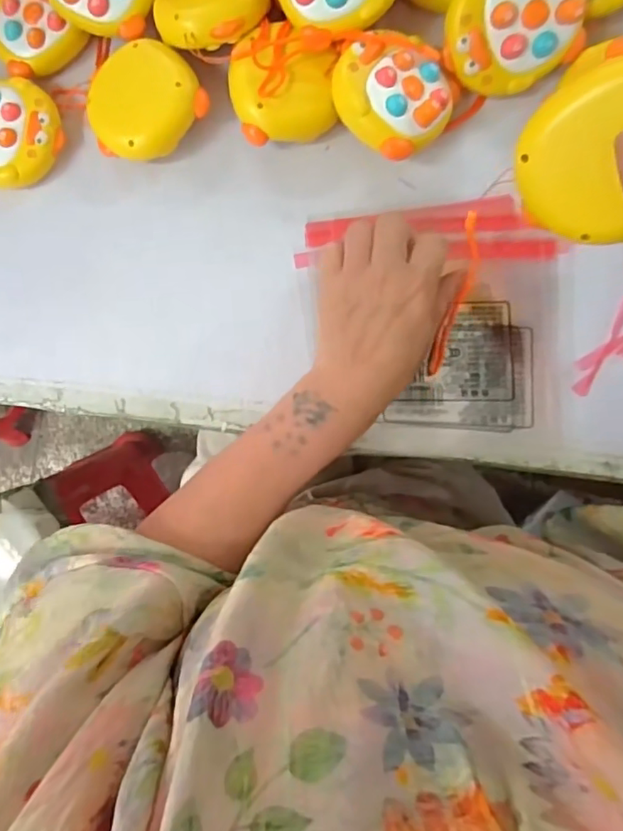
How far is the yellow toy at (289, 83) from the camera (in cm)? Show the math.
Edge pixels: (282, 21), (283, 143)
Actual size ≈ 8.9 cm
Apparent size = √((283 − 282)² + (143 − 21)²) = 122 px
Focal length ≈ 550 px
Distance = focal length × actual size / apparent size = 550 × 8.9 / 122 = 40.1 cm
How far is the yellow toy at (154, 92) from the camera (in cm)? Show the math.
Edge pixels: (146, 37), (146, 162)
Actual size ≈ 9.5 cm
Apparent size = 162 − 37 = 125 px
Distance = focal length × actual size / apparent size = 550 × 9.5 / 125 = 41.8 cm
